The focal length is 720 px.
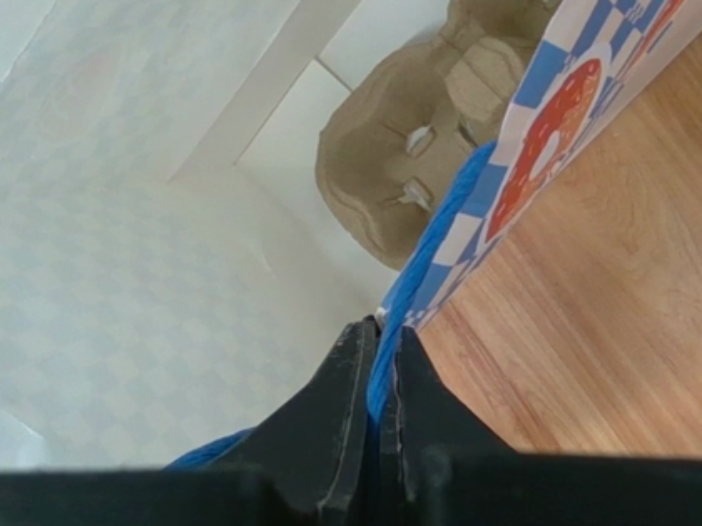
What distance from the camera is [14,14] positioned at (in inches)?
9.35

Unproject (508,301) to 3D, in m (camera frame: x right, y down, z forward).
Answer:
(0.093, 0.022, 0.419)

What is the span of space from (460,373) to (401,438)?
360 millimetres

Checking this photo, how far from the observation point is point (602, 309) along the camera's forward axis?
0.400 m

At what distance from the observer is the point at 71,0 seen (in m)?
0.252

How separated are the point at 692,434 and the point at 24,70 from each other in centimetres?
37.3

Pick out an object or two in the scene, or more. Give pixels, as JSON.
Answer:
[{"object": "bag", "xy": [552, 111]}]

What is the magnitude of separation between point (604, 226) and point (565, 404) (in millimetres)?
108

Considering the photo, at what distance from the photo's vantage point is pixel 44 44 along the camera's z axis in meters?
0.258

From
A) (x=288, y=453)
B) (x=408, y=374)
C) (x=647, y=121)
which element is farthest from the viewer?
(x=647, y=121)

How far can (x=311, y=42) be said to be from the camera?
0.419m

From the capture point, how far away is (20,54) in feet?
0.828

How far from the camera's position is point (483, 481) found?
34 millimetres

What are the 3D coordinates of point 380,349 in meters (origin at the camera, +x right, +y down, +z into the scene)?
(0.005, 0.015, 0.126)

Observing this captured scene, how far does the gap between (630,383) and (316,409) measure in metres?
0.348

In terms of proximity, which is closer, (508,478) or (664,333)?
(508,478)

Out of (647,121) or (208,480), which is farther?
(647,121)

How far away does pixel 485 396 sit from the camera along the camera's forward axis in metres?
0.436
